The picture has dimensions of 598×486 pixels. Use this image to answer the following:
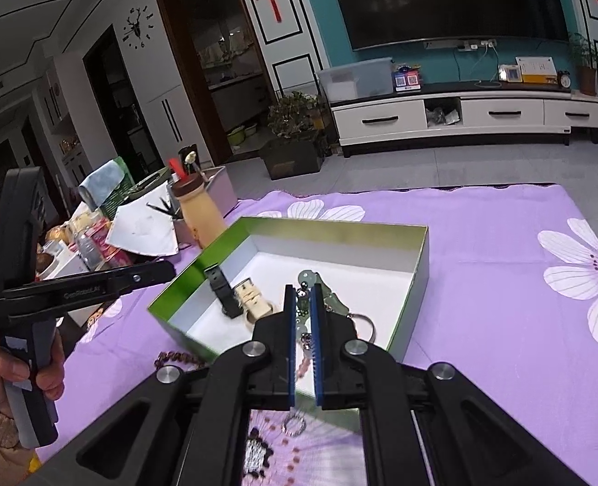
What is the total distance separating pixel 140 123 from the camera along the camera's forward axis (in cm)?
351.2

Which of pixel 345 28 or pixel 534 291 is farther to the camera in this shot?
pixel 345 28

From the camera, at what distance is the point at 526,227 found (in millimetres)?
310

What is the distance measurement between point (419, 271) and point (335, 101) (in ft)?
5.584

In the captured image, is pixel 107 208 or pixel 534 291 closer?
pixel 534 291

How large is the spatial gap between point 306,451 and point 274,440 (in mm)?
32

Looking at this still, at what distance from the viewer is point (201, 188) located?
0.475 metres

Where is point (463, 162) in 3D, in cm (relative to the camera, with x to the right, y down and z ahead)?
(95.5, -44.9, 138.5)

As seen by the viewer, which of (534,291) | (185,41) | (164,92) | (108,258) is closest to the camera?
(534,291)

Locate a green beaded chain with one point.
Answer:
(308, 278)

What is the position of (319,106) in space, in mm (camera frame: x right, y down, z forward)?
(143, -970, 1842)

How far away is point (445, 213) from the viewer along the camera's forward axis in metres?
0.400

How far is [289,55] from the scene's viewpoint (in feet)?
5.868

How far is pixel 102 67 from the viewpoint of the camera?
2649mm

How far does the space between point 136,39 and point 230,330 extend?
10.626ft

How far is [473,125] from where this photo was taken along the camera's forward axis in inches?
54.98

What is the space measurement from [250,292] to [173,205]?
0.364 meters

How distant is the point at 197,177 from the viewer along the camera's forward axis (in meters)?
0.464
